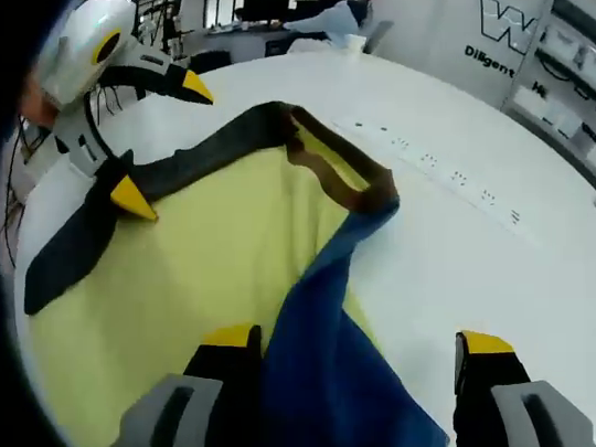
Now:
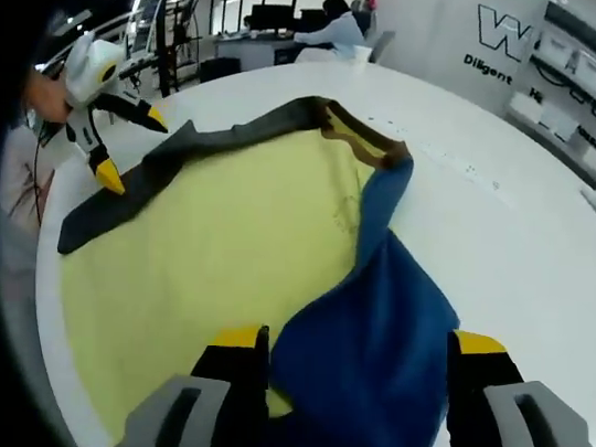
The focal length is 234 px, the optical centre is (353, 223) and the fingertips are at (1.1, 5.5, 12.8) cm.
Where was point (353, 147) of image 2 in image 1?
[321, 177]
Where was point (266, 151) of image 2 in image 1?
[214, 183]
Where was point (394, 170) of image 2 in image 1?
[372, 216]
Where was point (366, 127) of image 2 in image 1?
[345, 144]
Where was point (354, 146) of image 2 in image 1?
[323, 175]
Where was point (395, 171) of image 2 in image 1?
[373, 218]
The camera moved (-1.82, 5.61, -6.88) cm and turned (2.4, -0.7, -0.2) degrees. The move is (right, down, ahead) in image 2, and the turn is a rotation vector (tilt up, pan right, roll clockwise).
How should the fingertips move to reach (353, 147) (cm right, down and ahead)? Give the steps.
In image 1: (321, 177)
Lens distortion: small
Without the rotation = (321, 177) rotated by (-2.4, 0.7, 0.2) degrees = (324, 187)
Disparity in y = 187 - 147 = 40 px
Pixels from centre = 187 - 223 = -36 px
Depth = (focal length * move down - pixels from centre * move ahead) / disparity = (234 * 5.61 - (-36) * (-6.88)) / 40 = (1312.74 - 247.68) / 40 = 1065.06 / 40 = 26.6 cm
Right of the camera ~ 0.0 cm
Down from the camera ~ -9.0 cm
From the fingertips = (right, down, depth) - fingertips = (0.0, -9.0, 26.6) - (1.1, 5.5, 12.8) = (-1.1, -14.5, 13.8) cm
Is that point where the fingertips would close? no
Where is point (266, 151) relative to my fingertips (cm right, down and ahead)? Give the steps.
In image 1: (214, 183)
Lens distortion: too large to triangulate
Estimated depth ~ 24.9 cm
Right of the camera ~ -10.1 cm
Down from the camera ~ -8.3 cm
From the fingertips = (right, down, depth) - fingertips = (-10.1, -8.3, 24.9) - (1.1, 5.5, 12.8) = (-11.2, -13.8, 12.1) cm
Is that point where the fingertips would close? no
